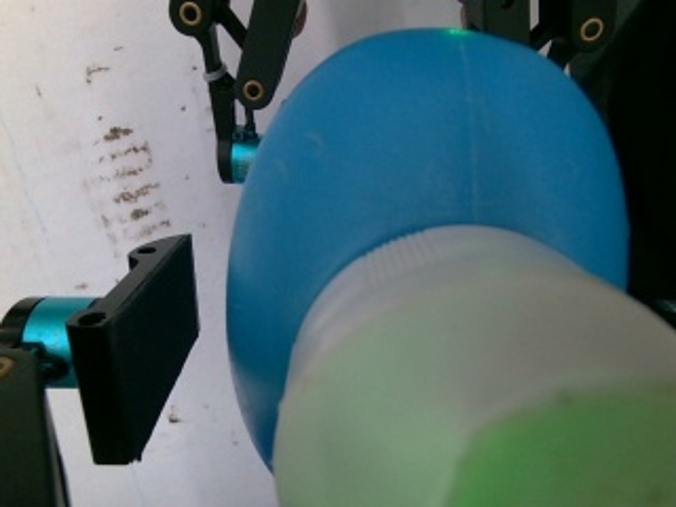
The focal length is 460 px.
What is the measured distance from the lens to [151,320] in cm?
9.2

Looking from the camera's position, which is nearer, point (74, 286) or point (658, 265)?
point (74, 286)

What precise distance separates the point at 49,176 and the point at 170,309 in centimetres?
20.6

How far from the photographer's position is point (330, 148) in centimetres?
8.4

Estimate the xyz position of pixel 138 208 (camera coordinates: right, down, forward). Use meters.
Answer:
(-0.115, -0.026, 0.258)

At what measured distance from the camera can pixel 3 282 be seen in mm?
271

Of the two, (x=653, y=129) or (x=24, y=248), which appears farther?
(x=653, y=129)

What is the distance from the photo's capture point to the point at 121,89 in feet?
0.792

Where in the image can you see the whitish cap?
(505, 360)

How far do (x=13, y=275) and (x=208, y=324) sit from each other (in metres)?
0.123

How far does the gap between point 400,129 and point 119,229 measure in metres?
0.226

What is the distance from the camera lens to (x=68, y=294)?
0.273 metres

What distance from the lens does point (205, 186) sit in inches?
10.03

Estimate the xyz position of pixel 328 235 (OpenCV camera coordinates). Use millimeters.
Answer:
(-2, -3, 82)

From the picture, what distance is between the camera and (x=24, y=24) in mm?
233

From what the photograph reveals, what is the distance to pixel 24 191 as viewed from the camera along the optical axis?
0.840 feet

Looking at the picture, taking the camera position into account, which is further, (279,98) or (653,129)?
(653,129)
